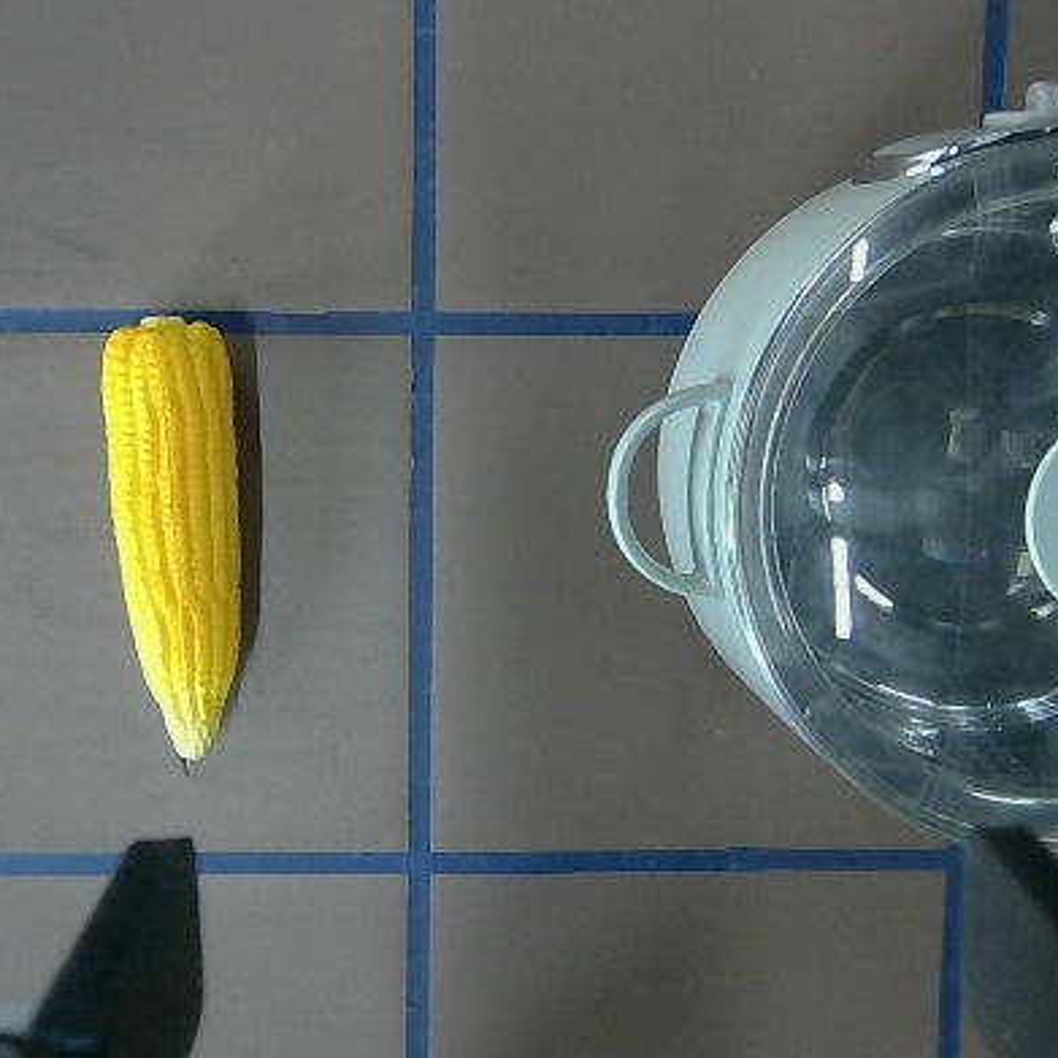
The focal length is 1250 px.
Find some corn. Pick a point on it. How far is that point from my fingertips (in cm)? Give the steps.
Where the fingertips would meet: pixel (569, 862), depth ≈ 16.0 cm
Corn: pixel (169, 369), depth ≈ 48.8 cm
Ahead = object depth - fingertip depth = 48.8 - 16.0 = 32.8 cm
Right of the fingertips ≈ -13.2 cm
Down from the fingertips ≈ -7.3 cm
Straight-line distance = sqrt(ahead^2 + right^2 + down^2) = sqrt(32.8^2 + (-13.2)^2 + (-7.3)^2) = 36.1 cm
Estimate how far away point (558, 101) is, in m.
0.526
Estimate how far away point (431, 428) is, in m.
0.538
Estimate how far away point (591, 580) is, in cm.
54.5
